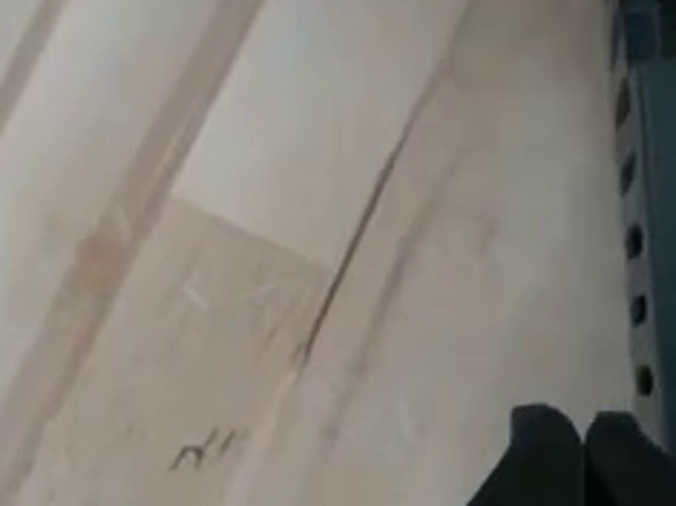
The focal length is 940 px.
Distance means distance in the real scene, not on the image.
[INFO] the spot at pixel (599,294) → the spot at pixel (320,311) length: 0.06 metres
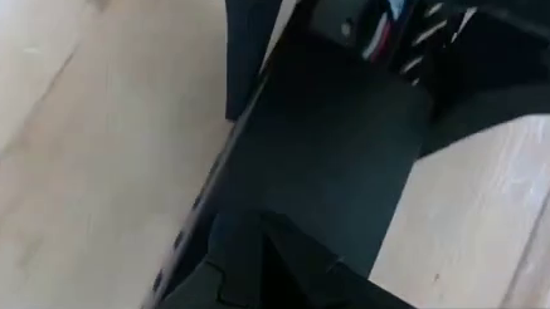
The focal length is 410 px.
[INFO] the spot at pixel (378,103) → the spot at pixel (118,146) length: 0.08 metres
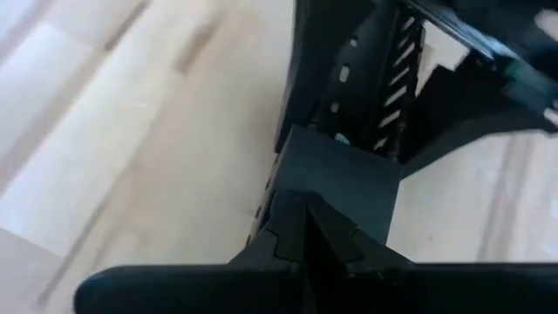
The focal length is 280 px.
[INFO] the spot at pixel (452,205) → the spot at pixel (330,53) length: 0.15 metres
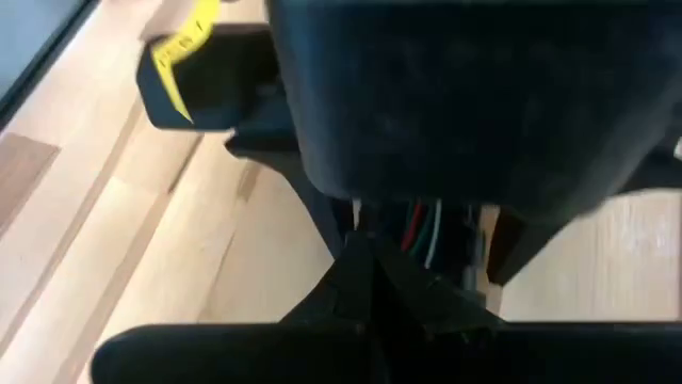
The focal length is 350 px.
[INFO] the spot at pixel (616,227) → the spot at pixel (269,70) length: 0.17 metres
